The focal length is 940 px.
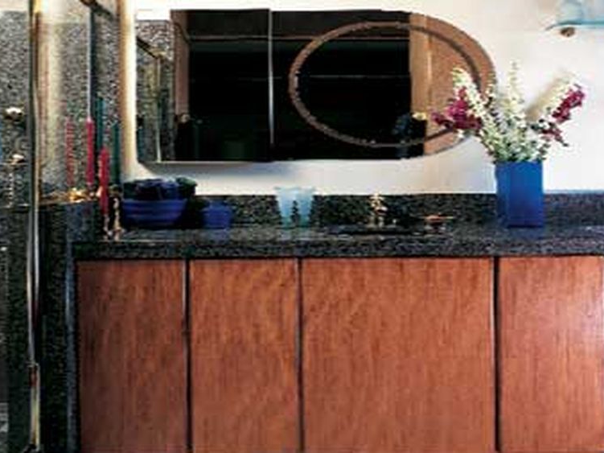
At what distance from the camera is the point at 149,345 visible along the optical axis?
9.85ft

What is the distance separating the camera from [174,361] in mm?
2997

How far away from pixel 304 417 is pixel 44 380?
0.82 meters

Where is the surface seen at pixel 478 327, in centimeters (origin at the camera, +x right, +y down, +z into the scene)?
(55, 32, 292)

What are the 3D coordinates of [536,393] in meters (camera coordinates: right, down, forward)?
(0.74, 0.53, 2.94)

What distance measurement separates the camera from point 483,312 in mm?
2923

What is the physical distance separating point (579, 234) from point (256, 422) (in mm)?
1208

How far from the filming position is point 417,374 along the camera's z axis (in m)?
2.95

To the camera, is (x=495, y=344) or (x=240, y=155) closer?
(x=495, y=344)

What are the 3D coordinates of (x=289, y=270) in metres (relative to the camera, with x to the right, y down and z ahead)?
(-0.04, 0.14, 2.96)

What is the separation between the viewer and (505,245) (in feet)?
9.59

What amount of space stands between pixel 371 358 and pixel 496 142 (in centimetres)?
103

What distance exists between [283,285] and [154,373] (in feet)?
1.64

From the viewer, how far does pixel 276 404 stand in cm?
299

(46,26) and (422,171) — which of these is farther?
(422,171)

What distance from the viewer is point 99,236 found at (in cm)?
319

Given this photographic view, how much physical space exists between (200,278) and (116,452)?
629 mm

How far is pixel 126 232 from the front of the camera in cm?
341

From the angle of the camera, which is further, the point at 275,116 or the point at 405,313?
the point at 275,116

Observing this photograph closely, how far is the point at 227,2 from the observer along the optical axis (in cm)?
375

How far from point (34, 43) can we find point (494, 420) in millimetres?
1858
